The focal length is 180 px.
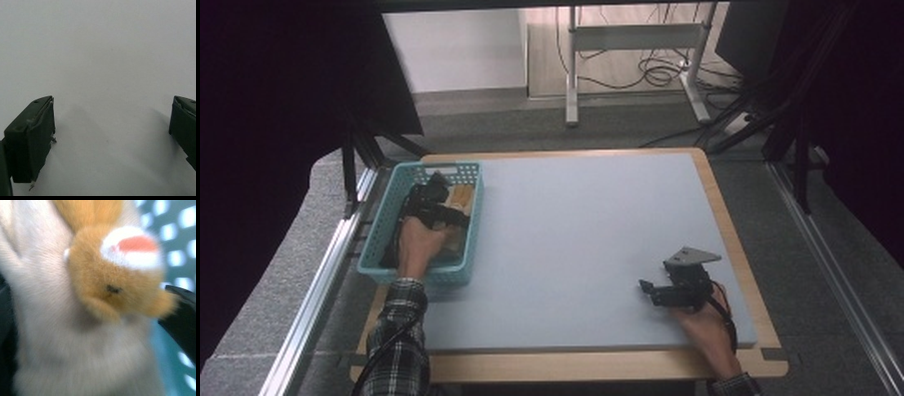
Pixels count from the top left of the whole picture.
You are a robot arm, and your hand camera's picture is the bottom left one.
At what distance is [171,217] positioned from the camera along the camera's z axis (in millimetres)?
148

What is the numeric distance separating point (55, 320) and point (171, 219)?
4.95 inches

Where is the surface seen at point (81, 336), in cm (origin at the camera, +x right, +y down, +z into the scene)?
(-0.8, 1.8, 8.3)

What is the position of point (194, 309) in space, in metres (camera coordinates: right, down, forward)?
(0.043, 0.005, 0.085)

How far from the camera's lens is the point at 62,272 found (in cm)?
8.0

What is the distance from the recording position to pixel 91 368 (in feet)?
0.275

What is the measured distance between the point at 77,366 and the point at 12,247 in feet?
0.214

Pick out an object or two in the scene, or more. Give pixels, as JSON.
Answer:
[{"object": "plush toy", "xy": [77, 322]}]

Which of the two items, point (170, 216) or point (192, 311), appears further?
point (170, 216)

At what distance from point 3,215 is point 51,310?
0.052 meters

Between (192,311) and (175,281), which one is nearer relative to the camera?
(192,311)

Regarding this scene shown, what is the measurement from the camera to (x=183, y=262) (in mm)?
149

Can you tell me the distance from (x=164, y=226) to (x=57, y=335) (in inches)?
4.85

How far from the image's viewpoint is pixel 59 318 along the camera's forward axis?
0.264 feet

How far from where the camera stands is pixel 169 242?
0.149 meters

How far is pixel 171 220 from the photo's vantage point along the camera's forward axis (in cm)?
14.8

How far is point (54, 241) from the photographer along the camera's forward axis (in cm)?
8.0
